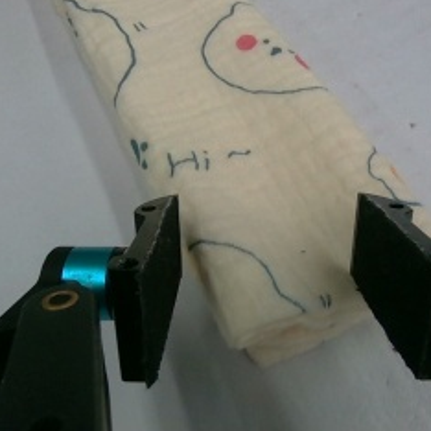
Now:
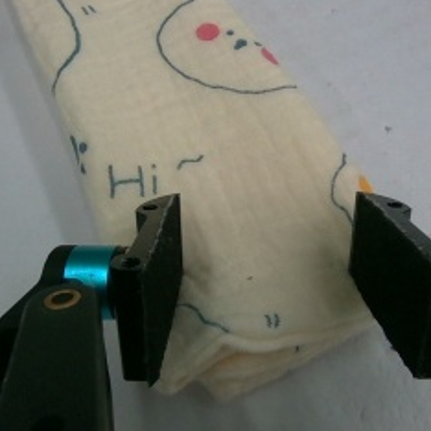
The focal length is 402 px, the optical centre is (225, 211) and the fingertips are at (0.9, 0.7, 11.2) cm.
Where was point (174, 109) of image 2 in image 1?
[220, 112]
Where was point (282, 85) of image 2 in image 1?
[315, 86]
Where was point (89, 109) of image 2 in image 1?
[146, 115]
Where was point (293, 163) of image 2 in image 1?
[325, 155]
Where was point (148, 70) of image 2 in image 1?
[195, 79]
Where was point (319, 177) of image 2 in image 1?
[347, 170]
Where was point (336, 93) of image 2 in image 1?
[363, 93]
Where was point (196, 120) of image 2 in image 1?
[240, 121]
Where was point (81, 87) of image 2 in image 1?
[139, 96]
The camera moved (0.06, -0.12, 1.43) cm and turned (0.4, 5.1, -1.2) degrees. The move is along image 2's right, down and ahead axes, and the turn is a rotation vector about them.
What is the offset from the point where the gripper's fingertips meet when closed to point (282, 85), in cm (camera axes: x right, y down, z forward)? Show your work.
In image 1: (315, 86)
Lens distortion: small
Without the rotation = (315, 86) rotated by (-0.4, -5.1, 1.2) degrees = (280, 93)
Disparity in y = 93 - 85 = 8 px, too small to triangulate
Estimated depth: about 11.9 cm
Right of the camera = (x - centre x) * depth / focal length = (282 - 225) * 11.9 / 402 = 1.7 cm
Down from the camera = (y - centre y) * depth / focal length = (85 - 211) * 11.9 / 402 = -3.7 cm
Offset = (right, down, depth) - fingertips = (1.7, -3.7, 11.9) - (0.9, 0.7, 11.2) = (0.8, -4.4, 0.7) cm
Between the fingers? no
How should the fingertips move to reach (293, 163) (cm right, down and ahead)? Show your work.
In image 1: (325, 155)
Lens distortion: small
Without the rotation = (325, 155) rotated by (-0.4, -5.1, 1.2) degrees = (289, 161)
Disparity in x = 289 - 293 = -4 px, too small to triangulate
Estimated depth: about 10.5 cm
Right of the camera = (x - centre x) * depth / focal length = (293 - 225) * 10.5 / 402 = 1.8 cm
Down from the camera = (y - centre y) * depth / focal length = (163 - 211) * 10.5 / 402 = -1.3 cm
Offset = (right, down, depth) - fingertips = (1.8, -1.3, 10.5) - (0.9, 0.7, 11.2) = (0.9, -2.0, -0.7) cm
Between the fingers? no
